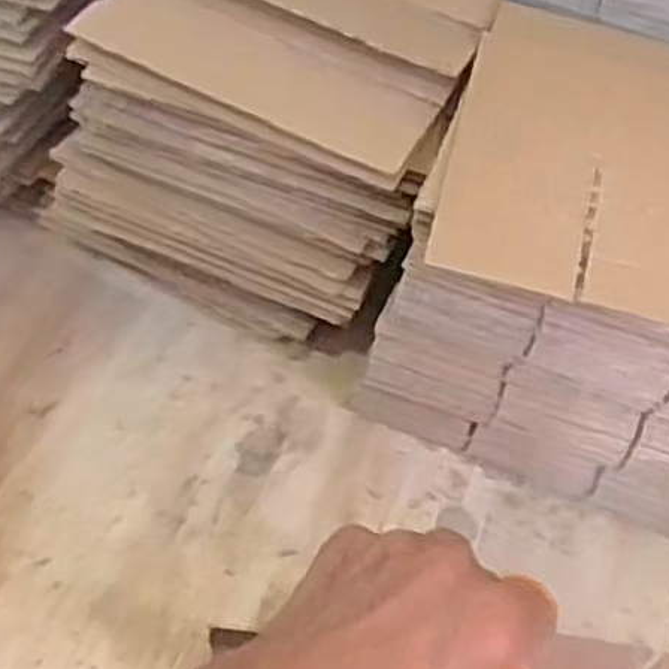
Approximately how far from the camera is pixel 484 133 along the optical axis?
0.533m

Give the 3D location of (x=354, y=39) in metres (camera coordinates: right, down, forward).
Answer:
(0.012, -0.169, 0.559)

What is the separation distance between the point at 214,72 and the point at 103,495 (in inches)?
9.80

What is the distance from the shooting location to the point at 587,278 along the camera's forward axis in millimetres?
478

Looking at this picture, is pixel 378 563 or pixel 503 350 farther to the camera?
pixel 503 350

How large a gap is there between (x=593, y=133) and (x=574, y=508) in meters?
0.221

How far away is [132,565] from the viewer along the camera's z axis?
55.5 centimetres

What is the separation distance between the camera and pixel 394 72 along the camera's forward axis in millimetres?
557

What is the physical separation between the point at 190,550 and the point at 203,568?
0.013m

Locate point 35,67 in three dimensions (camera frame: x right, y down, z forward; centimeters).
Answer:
(-17.8, -15.9, 58.1)

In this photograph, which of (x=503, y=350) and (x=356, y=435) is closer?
(x=503, y=350)

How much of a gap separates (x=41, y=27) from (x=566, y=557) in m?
0.437

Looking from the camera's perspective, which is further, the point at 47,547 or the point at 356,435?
the point at 356,435

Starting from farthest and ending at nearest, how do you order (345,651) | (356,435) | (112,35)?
(356,435) > (112,35) > (345,651)

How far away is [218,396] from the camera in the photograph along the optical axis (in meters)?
0.620

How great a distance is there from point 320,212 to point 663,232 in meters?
0.183

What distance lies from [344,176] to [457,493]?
0.201m

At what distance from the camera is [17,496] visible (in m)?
0.568

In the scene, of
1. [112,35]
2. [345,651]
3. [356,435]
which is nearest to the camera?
[345,651]

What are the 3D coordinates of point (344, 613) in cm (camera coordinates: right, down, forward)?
(0.3, 8.4, 29.9)

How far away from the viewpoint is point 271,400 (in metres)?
0.623

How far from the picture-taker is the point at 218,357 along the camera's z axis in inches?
25.03

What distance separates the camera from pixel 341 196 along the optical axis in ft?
1.769
